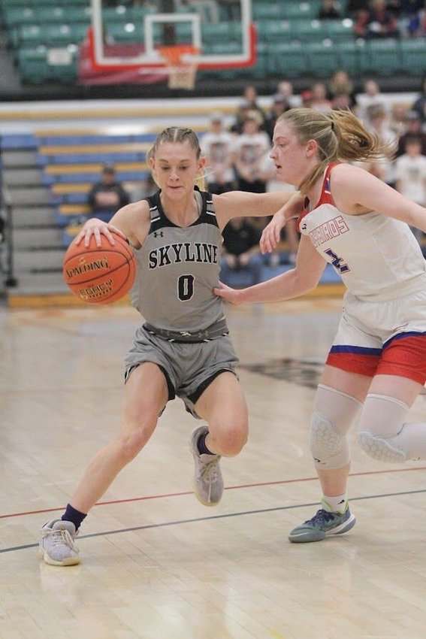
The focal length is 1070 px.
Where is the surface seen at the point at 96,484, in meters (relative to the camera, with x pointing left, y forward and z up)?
(0.45, 4.10, -0.63)

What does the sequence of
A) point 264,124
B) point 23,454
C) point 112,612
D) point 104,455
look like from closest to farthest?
point 112,612 < point 104,455 < point 23,454 < point 264,124

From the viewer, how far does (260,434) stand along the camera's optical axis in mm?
6457

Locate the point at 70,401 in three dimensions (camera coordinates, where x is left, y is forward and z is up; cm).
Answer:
(102, 766, -59)

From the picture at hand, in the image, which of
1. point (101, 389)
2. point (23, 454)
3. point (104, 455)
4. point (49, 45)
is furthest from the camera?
point (49, 45)

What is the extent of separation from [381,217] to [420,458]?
93cm

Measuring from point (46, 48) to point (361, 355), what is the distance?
1508 centimetres

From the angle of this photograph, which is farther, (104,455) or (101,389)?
(101,389)

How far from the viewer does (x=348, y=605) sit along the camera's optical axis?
3492mm

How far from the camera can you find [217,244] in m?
4.48

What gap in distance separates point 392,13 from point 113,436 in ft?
51.0

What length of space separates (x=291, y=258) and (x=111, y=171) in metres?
2.79

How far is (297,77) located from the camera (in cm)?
1877

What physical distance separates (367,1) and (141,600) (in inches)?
703

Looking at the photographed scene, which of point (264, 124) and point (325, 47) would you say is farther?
point (325, 47)

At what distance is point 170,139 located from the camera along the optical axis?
4.22 meters

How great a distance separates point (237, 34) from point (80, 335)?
8.30 metres

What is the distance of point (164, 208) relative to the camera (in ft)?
14.5

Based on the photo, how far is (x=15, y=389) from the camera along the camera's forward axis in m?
8.17

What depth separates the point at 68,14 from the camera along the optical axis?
18.7 metres

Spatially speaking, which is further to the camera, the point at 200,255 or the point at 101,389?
the point at 101,389

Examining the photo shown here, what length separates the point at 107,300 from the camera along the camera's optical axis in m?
4.20

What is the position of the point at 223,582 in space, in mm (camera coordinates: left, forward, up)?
(-37, 3785, -929)
